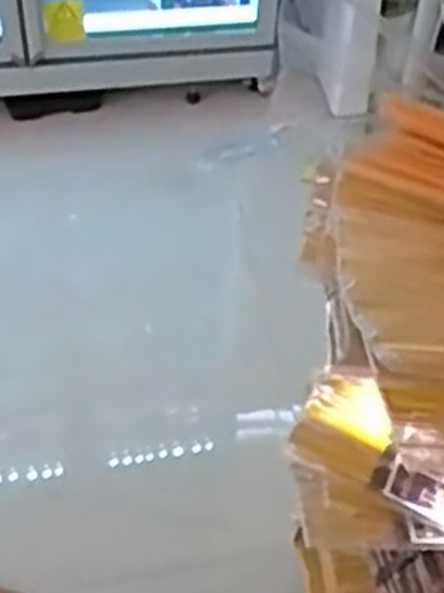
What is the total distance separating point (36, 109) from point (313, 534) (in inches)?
59.12

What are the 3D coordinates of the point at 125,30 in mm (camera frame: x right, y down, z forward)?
(-207, -575, 2038)

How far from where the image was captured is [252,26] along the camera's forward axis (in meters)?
2.075

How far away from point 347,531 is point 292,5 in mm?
1472

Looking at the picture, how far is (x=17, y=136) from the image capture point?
2.253m

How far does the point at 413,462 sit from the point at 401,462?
12mm

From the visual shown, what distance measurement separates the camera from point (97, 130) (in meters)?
2.260

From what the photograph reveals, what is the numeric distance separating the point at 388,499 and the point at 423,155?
45.2 cm

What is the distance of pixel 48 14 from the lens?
1919 millimetres

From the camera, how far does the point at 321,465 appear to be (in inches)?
37.17

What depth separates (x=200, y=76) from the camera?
84.68 inches

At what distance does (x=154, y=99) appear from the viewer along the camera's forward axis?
7.189 feet

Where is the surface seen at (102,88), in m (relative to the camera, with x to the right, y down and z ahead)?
(-0.270, -0.470, 2.138)

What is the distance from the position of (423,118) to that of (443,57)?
196 mm

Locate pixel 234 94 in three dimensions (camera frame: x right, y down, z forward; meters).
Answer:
(0.031, -0.478, 2.219)

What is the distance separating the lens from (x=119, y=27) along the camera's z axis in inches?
81.50

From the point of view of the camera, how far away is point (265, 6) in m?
2.046
